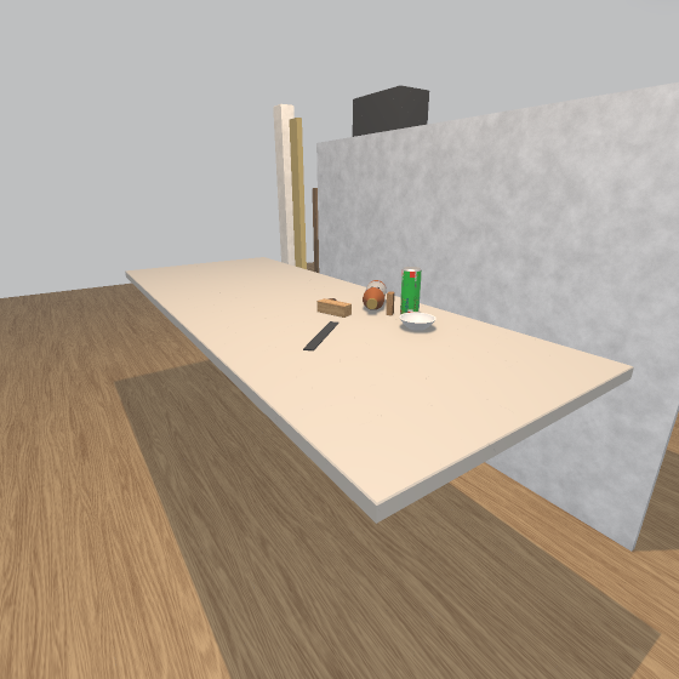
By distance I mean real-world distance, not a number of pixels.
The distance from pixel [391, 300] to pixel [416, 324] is 15.9cm.
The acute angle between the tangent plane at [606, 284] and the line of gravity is 0°.
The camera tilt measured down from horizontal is 20°.
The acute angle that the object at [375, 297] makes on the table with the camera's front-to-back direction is 9°.
